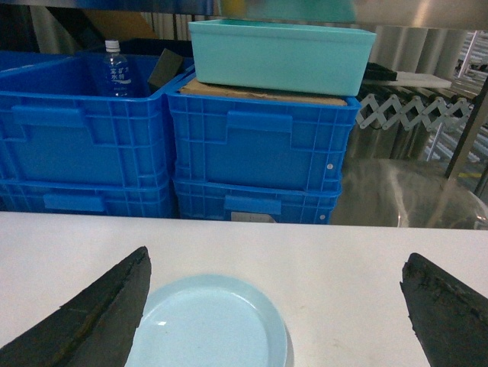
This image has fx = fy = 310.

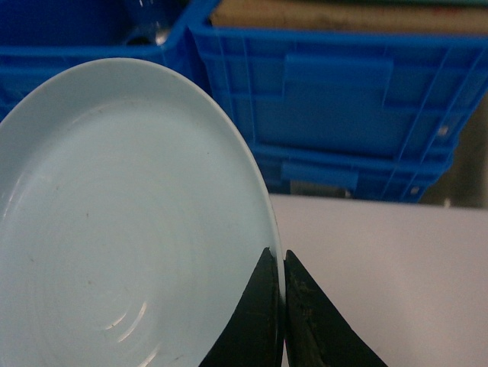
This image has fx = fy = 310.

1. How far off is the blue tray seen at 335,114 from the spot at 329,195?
roughly 14.1 centimetres
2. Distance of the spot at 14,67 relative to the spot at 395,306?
roughly 48.8 centimetres
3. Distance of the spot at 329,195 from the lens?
roughly 45.2 centimetres
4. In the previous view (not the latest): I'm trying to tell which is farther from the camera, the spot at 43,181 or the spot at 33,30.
the spot at 33,30
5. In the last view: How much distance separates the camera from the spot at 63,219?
roughly 14.5 centimetres
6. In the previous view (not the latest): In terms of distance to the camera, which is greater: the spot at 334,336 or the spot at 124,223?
the spot at 124,223
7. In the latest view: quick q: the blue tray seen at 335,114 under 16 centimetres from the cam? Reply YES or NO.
NO
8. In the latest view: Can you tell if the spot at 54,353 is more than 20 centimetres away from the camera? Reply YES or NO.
NO
